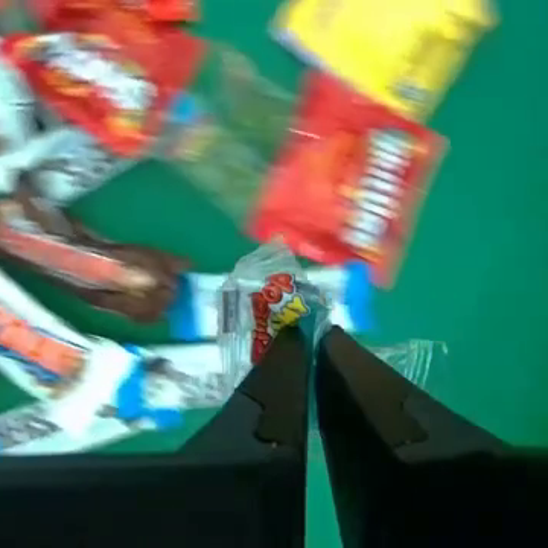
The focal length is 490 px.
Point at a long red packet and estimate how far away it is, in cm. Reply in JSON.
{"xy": [358, 159], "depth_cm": 23.1}
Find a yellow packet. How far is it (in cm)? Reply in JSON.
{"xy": [391, 44], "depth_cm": 23.3}
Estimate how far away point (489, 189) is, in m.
0.250
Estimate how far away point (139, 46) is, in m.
0.212
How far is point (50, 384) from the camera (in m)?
0.214
